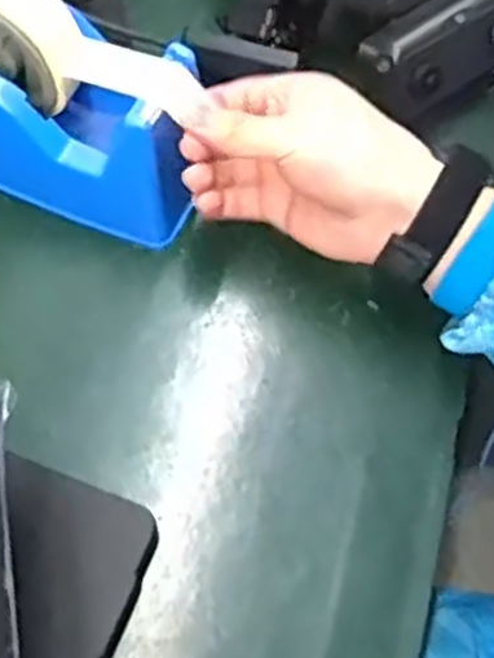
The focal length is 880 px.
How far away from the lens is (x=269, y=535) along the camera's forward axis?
438 millimetres

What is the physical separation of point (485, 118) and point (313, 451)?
0.226 metres

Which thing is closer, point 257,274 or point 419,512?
point 419,512

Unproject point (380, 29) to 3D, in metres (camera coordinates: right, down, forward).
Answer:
(0.072, -0.163, 0.492)

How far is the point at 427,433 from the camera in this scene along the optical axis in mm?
447

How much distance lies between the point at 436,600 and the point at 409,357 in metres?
0.211

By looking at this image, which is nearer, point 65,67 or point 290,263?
point 65,67

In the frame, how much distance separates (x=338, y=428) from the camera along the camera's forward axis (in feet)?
1.490

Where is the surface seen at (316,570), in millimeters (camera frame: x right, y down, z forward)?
(34, 118, 427)

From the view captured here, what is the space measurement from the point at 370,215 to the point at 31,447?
204 millimetres

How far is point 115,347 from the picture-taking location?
0.475 meters

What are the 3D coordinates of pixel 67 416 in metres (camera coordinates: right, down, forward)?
(-0.094, 0.046, 0.457)

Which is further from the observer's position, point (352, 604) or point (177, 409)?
point (177, 409)

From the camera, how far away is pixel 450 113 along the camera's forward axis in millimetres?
529

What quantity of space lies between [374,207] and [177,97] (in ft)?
0.351

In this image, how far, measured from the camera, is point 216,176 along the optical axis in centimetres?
44.3

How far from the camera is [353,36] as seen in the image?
49.6 cm

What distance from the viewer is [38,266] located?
48.4 cm

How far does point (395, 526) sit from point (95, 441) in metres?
0.158

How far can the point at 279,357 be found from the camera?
470 mm

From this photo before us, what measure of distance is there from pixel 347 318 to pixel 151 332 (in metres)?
0.105
